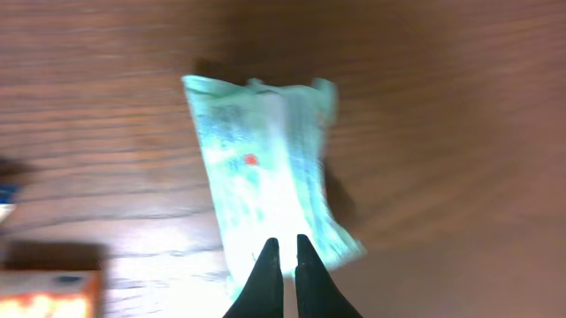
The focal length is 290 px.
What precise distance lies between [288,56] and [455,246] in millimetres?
204

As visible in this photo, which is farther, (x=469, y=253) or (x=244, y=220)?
(x=469, y=253)

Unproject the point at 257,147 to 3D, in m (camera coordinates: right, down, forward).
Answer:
(-0.013, -0.006, 0.165)

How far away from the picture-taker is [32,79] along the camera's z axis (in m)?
0.145

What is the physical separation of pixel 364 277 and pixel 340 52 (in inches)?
6.50

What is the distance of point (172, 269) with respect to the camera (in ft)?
0.590

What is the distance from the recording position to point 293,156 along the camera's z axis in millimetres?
170

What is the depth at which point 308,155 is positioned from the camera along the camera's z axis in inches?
6.88

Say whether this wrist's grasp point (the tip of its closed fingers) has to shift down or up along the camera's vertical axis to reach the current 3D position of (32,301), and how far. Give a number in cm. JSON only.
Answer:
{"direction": "down", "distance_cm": 3.9}

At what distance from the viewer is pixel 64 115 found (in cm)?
15.2

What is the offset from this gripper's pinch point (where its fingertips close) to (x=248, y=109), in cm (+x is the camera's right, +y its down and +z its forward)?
(-1.7, -6.2, 6.6)

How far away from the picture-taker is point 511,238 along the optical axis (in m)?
0.251

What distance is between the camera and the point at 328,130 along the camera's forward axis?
7.50 inches

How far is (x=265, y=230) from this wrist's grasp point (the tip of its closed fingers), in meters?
0.084

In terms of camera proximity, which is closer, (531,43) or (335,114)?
(335,114)

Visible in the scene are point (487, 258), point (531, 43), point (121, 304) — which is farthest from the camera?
point (487, 258)

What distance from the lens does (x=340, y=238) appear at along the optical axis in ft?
0.640

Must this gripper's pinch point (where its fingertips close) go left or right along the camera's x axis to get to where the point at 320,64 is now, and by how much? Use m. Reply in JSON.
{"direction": "right", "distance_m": 0.026}

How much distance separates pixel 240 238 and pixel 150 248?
0.181ft

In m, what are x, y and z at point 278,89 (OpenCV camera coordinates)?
(-0.001, -0.040, 0.169)

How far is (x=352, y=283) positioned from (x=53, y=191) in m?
0.204

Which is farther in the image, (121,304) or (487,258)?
(487,258)

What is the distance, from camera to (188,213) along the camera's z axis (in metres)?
0.177

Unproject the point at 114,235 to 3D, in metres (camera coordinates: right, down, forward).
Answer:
(-0.098, 0.046, 0.168)

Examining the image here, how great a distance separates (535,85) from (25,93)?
348mm

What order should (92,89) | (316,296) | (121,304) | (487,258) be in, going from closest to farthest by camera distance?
(316,296) → (92,89) → (121,304) → (487,258)

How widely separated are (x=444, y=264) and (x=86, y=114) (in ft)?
0.915
